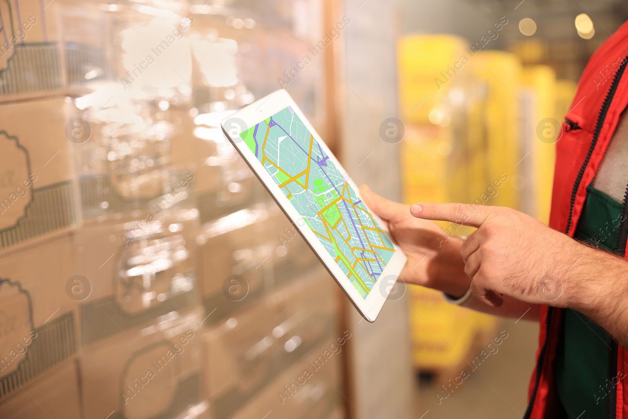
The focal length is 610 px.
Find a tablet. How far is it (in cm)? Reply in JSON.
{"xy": [317, 198], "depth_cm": 56.8}
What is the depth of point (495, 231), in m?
0.54
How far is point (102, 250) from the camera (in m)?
0.67
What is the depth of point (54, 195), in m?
0.62
